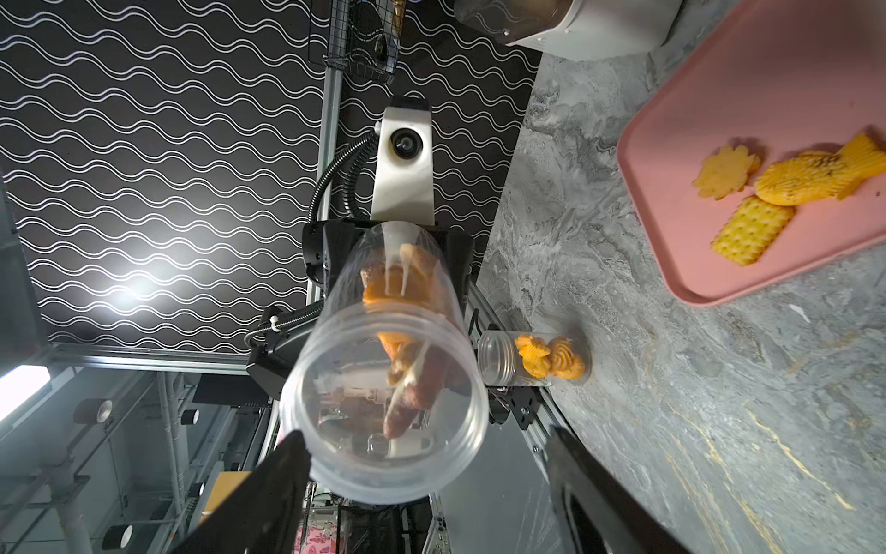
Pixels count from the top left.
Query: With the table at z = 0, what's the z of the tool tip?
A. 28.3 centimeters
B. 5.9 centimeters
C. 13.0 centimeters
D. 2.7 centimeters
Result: A.
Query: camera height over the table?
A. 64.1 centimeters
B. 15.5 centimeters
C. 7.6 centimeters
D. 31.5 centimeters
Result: D.
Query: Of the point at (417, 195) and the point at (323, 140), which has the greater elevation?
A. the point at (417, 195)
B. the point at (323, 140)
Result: B.
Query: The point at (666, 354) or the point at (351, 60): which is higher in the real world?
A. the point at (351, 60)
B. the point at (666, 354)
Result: A.
